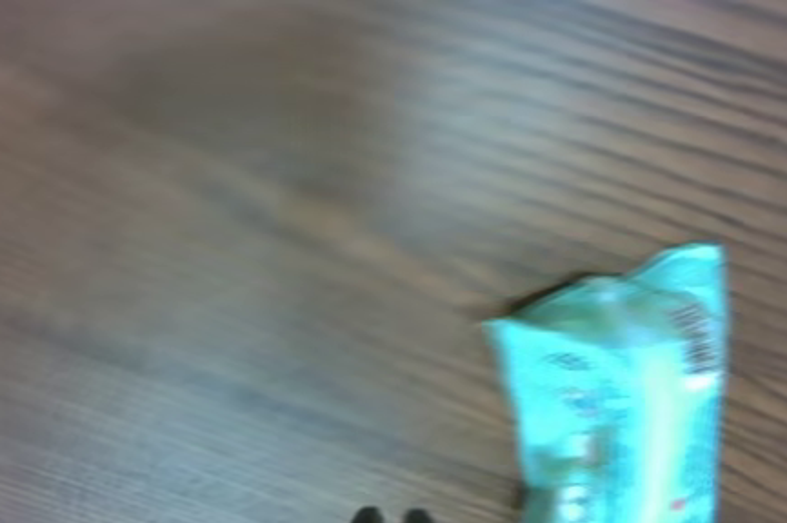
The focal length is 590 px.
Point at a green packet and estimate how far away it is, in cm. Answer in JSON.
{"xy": [609, 351], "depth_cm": 19.2}
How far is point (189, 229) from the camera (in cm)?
19.2
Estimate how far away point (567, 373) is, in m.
0.200
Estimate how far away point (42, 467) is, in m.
0.215
